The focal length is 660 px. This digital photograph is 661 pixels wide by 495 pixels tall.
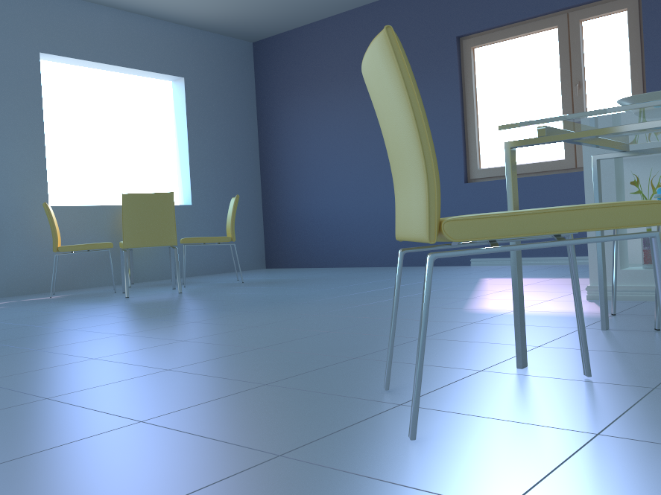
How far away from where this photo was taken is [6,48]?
5.16 meters

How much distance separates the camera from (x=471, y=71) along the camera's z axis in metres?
5.65

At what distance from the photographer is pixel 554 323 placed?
2.30 metres

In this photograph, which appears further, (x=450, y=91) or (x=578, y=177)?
(x=450, y=91)

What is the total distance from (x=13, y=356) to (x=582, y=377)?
1790mm

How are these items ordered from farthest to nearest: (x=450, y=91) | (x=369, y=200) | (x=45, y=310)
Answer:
(x=369, y=200) → (x=450, y=91) → (x=45, y=310)

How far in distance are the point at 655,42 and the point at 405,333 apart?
3613 millimetres

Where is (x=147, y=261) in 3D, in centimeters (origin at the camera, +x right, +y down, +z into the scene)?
(-170, 13, 611)

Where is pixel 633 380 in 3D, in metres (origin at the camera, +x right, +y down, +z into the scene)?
(0.66, 0.29, 1.44)

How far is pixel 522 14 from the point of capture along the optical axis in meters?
5.29

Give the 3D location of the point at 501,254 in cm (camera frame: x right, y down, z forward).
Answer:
(142, 6, 552)

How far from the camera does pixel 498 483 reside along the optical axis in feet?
3.01

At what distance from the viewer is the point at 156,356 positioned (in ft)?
6.83

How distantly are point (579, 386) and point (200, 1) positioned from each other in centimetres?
539

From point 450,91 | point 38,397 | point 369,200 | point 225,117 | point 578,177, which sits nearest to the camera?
point 38,397

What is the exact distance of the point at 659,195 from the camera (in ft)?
7.25

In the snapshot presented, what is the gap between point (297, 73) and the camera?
685 cm

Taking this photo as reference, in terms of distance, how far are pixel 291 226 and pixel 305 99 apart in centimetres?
134

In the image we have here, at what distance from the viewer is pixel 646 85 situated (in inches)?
187

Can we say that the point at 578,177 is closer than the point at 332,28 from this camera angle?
Yes

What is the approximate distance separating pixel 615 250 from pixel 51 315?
277 centimetres

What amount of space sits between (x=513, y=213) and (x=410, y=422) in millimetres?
393

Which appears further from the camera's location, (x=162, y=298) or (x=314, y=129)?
(x=314, y=129)
